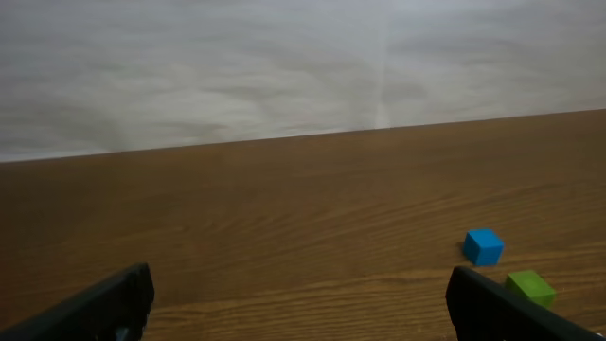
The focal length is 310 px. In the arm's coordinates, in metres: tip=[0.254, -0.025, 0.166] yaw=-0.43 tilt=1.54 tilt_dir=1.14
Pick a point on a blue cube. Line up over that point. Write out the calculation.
Blue cube: at (482, 246)
Where the gripper would land: below the image
Gap right in the image ~ 0.176 m
Gap up in the image ~ 0.182 m
Image right, in the arm's axes = (cos(yaw), sin(yaw)) = (cos(-0.43), sin(-0.43)) = (0.909, -0.417)
Image up, in the arm's axes = (-sin(yaw), cos(yaw)) = (0.417, 0.909)
Move = gap right * image right + gap up * image up = 0.176 * (0.909, -0.417) + 0.182 * (0.417, 0.909) = (0.236, 0.092) m
Goal = tip + move = (0.254, -0.025) + (0.236, 0.092) = (0.490, 0.067) m
Length of the move = sqrt(0.236**2 + 0.092**2) = 0.253 m
Lined up already (within 0.02 m)? 0.253 >= 0.02, so no
